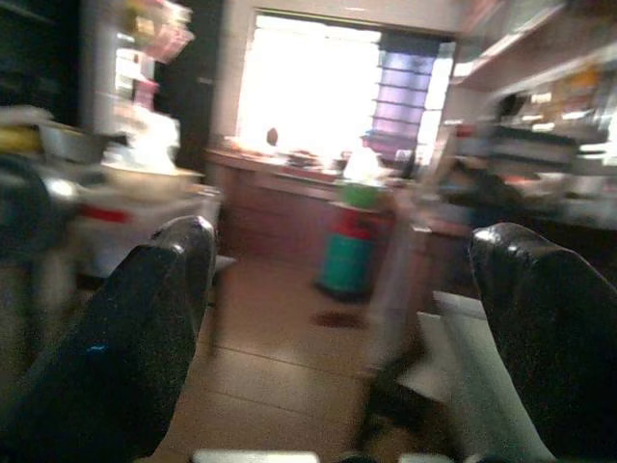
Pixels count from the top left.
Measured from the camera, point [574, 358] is 6.4 cm away.
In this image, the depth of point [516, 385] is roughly 8.0 cm.
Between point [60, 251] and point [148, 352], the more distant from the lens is point [60, 251].
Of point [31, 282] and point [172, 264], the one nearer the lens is point [172, 264].
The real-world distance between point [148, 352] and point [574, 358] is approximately 7.0 cm.
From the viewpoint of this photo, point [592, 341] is 6.1 cm away.
